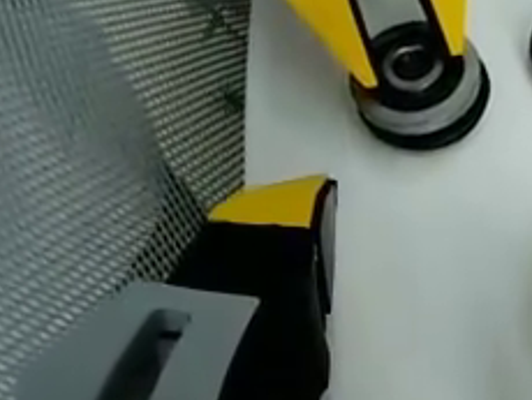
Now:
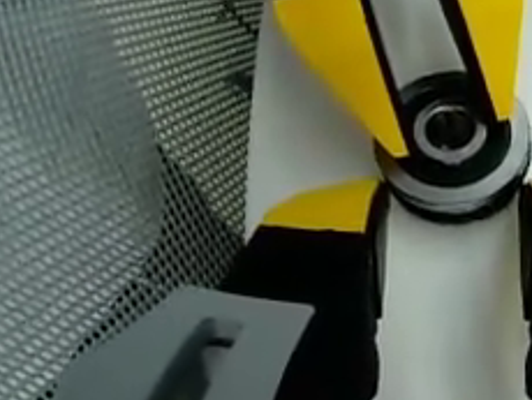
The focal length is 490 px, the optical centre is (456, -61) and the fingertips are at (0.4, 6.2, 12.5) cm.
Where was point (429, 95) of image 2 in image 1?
[395, 41]
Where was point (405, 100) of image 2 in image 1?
[375, 44]
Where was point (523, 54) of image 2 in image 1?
out of view
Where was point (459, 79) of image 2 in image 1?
[421, 29]
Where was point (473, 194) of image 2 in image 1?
[434, 118]
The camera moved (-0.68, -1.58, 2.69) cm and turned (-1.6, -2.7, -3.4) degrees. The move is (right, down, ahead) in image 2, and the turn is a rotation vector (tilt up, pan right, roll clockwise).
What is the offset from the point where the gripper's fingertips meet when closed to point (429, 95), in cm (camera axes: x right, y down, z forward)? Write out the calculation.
Match in image 1: (395, 41)
Lens distortion: small
With the camera's turn undone = (395, 41) rotated by (1.6, 2.7, 3.4) degrees = (413, 23)
Disparity in y = 23 - 95 = -72 px
Pixels from centre = 23 - (-61) = 84 px
Depth = (focal length × move down - pixels from centre × move ahead) / disparity = (490 × (-1.58) - 84 × 2.69) / (-72) = (-774.2 - 225.96) / (-72) = -1000.16 / (-72) = 13.9 cm
Right of the camera ≈ -0.8 cm
Down from the camera ≈ 4.6 cm
From the fingertips = (right, down, depth) - fingertips = (-0.8, 4.6, 13.9) - (0.4, 6.2, 12.5) = (-1.2, -1.6, 1.4) cm
Would the fingertips close on that exact spot? maybe
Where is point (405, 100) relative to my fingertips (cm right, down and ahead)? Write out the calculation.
Match in image 1: (375, 44)
Lens distortion: small
With the camera's turn undone = (375, 44) rotated by (1.6, 2.7, 3.4) degrees = (393, 25)
Disparity in y = 25 - 100 = -75 px
Pixels from centre = 25 - (-61) = 86 px
Depth = (focal length × move down - pixels from centre × move ahead) / disparity = (490 × (-1.58) - 86 × 2.69) / (-75) = (-774.2 - 231.34) / (-75) = -1005.54 / (-75) = 13.4 cm
Right of the camera ≈ -1.4 cm
Down from the camera ≈ 4.6 cm
From the fingertips = (right, down, depth) - fingertips = (-1.4, 4.6, 13.4) - (0.4, 6.2, 12.5) = (-1.8, -1.6, 0.9) cm
Would the fingertips close on that exact spot? maybe
